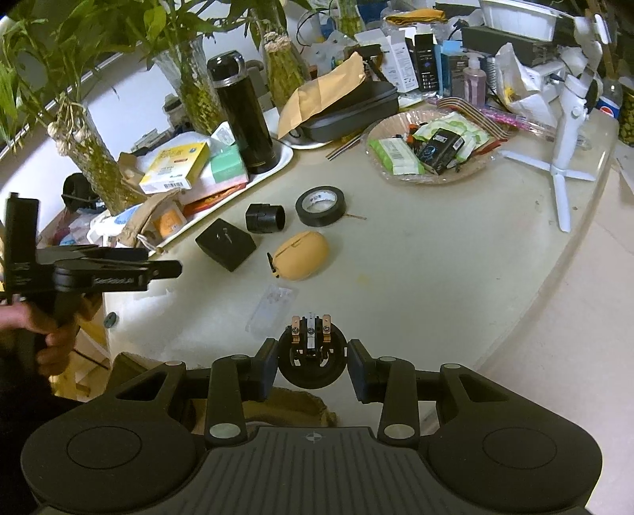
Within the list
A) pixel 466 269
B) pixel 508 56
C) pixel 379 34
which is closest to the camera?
pixel 466 269

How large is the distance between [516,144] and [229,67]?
0.525 meters

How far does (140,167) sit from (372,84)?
514 millimetres

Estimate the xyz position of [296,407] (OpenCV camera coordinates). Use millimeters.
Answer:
(-15, 114, 238)

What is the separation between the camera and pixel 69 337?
0.204 metres

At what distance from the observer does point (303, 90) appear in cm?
48.0

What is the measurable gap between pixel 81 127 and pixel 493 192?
2.410 ft

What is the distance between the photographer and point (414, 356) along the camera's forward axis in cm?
27.6

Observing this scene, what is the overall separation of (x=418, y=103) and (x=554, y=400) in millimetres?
645

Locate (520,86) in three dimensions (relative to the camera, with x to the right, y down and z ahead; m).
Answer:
(0.402, -0.365, 0.382)

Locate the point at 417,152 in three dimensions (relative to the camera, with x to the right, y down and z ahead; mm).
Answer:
(168, -197, 431)

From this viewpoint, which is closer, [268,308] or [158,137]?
[268,308]

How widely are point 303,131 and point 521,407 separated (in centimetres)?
56.3

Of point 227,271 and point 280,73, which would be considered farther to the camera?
point 280,73

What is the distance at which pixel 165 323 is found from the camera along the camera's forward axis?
1.235 ft

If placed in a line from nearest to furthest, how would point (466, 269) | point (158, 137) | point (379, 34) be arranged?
point (466, 269) → point (379, 34) → point (158, 137)

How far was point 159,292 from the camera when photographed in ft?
1.366

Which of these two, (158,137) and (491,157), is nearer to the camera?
(491,157)

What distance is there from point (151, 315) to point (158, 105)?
0.871 metres

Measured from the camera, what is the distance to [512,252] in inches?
12.27

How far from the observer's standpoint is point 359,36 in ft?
1.817

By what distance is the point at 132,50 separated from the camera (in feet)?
1.211

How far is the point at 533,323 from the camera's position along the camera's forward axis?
10.16 inches
